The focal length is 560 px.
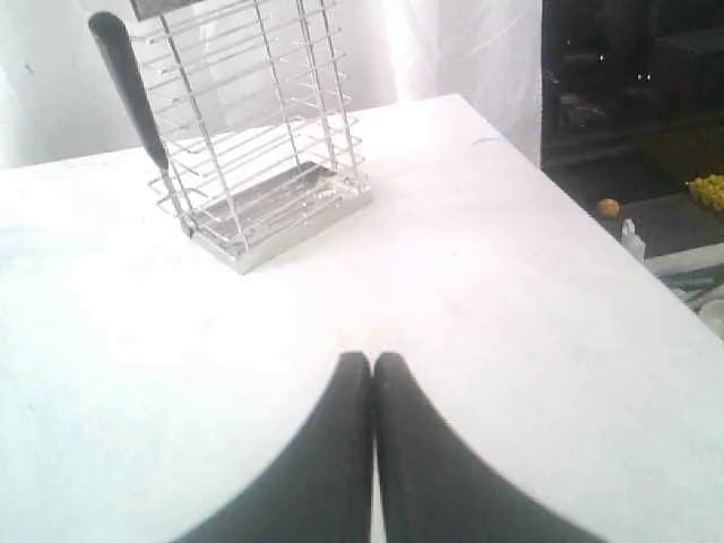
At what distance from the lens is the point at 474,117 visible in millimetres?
707

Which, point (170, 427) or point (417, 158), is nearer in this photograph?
point (170, 427)

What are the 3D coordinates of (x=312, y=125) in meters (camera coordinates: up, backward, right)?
(0.164, -0.757, -0.065)

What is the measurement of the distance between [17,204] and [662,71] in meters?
1.55

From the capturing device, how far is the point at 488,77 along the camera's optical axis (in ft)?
2.71

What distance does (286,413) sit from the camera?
0.33m

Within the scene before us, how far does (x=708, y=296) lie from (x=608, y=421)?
0.642 ft

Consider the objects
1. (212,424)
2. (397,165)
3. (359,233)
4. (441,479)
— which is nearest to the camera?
(441,479)

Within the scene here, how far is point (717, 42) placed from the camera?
1447 millimetres

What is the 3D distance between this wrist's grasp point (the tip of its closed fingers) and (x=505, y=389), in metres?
0.23

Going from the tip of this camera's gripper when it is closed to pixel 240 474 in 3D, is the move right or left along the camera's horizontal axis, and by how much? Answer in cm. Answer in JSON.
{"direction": "left", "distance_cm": 6.5}

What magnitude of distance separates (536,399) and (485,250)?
15.5cm

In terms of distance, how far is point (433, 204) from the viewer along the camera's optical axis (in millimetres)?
523

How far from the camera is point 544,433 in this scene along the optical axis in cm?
30.2

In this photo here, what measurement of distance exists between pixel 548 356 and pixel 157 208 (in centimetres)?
40.3

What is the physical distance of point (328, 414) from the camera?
0.09 meters

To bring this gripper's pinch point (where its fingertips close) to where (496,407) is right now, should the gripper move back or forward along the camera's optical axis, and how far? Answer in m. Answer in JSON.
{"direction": "forward", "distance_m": 0.198}

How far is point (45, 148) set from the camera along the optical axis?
0.80 meters

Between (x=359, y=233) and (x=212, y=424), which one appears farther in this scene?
(x=359, y=233)

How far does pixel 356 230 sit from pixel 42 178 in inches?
15.91

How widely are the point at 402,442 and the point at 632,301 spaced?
0.35 m

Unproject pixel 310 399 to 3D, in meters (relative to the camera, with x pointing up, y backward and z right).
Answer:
(-0.093, -0.337, -0.030)

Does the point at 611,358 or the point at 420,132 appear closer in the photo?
the point at 611,358

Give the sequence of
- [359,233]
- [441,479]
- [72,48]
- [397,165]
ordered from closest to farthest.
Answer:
[441,479]
[359,233]
[397,165]
[72,48]

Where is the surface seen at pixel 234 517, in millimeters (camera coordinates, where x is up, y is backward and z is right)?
(-31, -65, -15)

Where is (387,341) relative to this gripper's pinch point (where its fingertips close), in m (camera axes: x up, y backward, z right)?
(-0.030, -0.252, 0.016)

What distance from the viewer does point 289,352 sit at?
1.219 feet
